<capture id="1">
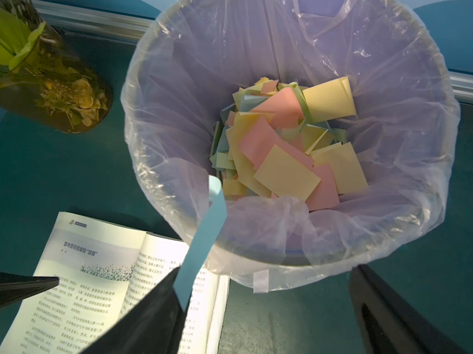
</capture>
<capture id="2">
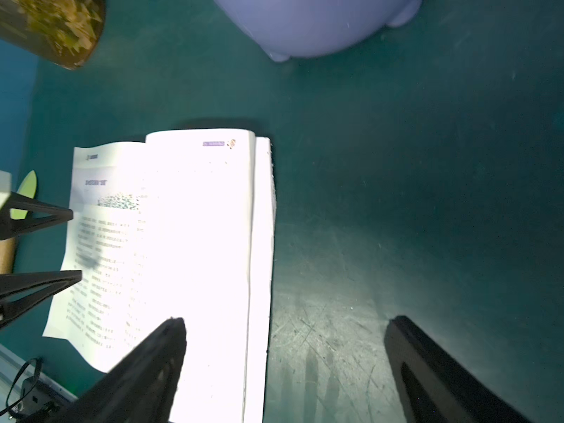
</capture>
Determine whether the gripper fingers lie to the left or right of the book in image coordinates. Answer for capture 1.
Right.
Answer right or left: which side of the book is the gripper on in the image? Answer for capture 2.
Right.
